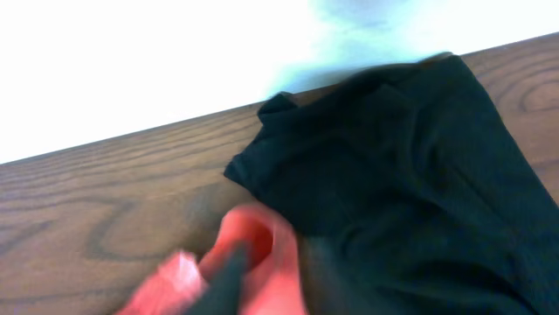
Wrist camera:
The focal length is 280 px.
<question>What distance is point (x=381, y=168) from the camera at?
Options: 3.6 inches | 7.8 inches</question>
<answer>7.8 inches</answer>
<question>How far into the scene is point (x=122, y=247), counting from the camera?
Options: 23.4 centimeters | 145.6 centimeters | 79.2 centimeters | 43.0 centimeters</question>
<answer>23.4 centimeters</answer>
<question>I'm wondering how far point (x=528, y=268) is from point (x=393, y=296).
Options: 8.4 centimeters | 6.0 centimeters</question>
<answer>8.4 centimeters</answer>
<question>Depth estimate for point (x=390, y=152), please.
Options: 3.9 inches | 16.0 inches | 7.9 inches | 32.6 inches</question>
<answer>7.9 inches</answer>
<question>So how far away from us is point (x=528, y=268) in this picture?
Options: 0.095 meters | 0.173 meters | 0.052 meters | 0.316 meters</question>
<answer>0.173 meters</answer>
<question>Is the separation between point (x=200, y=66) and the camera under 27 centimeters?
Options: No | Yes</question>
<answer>Yes</answer>
